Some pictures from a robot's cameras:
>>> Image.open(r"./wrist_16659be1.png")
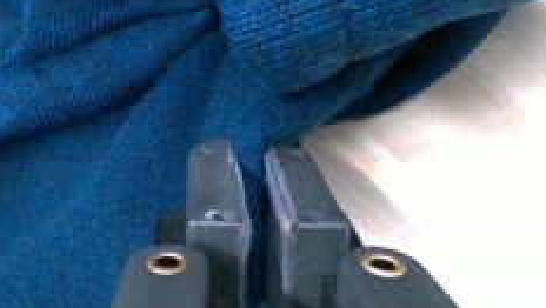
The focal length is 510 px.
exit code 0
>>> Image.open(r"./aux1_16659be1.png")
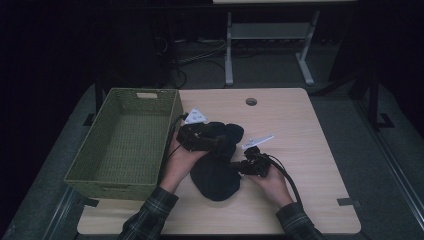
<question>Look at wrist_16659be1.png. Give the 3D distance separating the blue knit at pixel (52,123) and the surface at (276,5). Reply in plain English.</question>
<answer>66 mm</answer>
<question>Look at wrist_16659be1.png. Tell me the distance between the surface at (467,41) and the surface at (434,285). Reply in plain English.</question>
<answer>My estimate is 79 mm.</answer>
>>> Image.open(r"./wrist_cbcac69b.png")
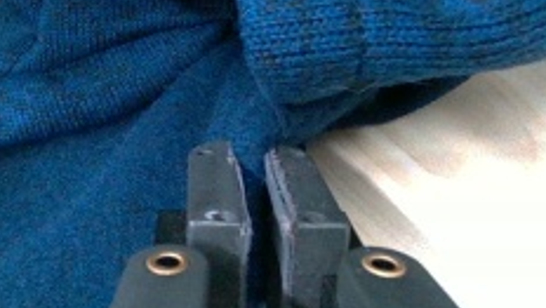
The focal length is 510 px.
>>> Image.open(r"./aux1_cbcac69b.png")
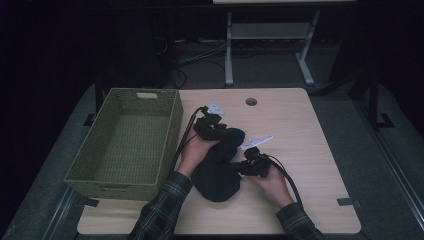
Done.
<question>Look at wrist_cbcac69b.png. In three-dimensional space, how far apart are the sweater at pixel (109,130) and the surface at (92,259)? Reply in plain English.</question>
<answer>Approximately 37 mm.</answer>
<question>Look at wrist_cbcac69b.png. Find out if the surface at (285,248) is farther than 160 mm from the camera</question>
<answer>No</answer>
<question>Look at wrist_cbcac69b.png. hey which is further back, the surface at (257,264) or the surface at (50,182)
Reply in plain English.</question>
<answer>It would be the surface at (50,182).</answer>
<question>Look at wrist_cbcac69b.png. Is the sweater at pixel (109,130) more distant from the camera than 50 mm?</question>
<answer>Yes</answer>
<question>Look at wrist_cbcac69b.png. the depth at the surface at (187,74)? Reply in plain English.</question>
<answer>Depth: 121 mm.</answer>
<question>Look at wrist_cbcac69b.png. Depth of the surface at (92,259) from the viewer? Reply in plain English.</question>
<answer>Somewhere near 94 mm.</answer>
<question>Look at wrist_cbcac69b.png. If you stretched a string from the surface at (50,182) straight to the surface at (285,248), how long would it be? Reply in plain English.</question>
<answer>Close to 66 mm.</answer>
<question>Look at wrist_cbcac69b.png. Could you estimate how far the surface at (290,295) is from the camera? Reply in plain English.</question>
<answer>Roughly 75 mm.</answer>
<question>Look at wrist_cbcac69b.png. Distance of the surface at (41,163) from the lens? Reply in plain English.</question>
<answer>About 118 mm from the camera.</answer>
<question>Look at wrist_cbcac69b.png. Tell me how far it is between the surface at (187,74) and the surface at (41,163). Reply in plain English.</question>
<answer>About 42 mm, straight-line.</answer>
